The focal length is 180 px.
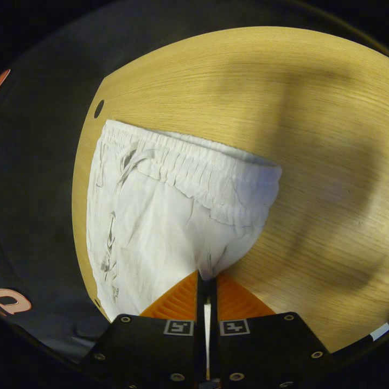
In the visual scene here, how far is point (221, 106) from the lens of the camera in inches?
5.28

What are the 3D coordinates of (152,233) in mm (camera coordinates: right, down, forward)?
(-45, 47, 176)

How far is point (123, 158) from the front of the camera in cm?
21.1

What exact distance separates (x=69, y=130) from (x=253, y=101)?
0.570m

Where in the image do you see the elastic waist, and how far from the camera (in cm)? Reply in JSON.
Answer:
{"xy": [203, 173], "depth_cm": 13.6}

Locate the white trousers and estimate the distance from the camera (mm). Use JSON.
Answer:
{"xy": [159, 216], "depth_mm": 168}

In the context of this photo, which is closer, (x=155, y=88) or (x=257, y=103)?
(x=257, y=103)

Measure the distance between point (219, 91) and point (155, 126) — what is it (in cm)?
9.1

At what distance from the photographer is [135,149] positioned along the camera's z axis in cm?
19.7

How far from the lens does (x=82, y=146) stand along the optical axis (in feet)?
1.399

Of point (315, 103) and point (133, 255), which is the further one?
point (133, 255)

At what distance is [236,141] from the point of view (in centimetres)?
12.6

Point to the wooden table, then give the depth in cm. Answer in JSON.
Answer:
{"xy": [333, 135], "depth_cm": 8.0}

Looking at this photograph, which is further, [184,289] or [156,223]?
[156,223]

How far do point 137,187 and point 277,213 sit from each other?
0.488 ft

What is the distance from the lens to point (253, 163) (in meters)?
0.115

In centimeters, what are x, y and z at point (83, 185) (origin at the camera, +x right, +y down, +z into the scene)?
(-29.5, -3.0, 39.3)

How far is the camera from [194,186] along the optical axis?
14.0 centimetres

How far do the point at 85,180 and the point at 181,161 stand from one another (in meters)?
0.342

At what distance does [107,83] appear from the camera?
0.357m
